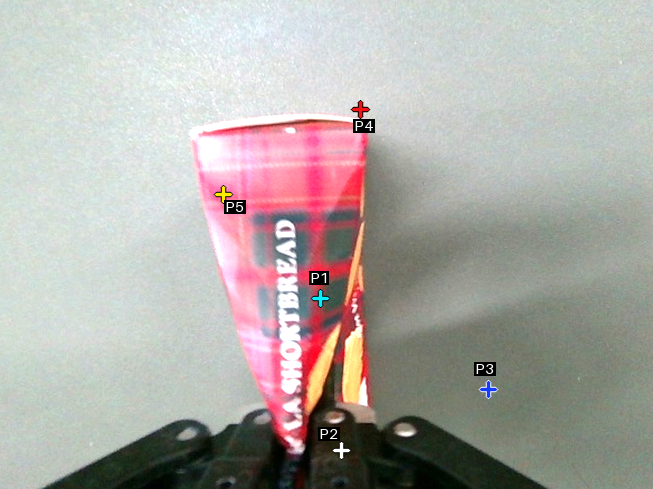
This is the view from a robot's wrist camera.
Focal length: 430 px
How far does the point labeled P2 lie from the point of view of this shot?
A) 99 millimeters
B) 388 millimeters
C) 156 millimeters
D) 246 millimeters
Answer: A)
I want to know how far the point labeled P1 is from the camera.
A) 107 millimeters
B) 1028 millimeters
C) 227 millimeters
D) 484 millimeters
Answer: A)
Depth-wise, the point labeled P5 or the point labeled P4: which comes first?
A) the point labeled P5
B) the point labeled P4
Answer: A)
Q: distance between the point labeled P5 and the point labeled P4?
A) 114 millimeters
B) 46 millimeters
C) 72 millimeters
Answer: A)
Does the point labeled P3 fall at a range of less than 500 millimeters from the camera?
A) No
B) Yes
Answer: B)
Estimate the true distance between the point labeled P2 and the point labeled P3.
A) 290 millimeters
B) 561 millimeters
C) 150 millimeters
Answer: C)
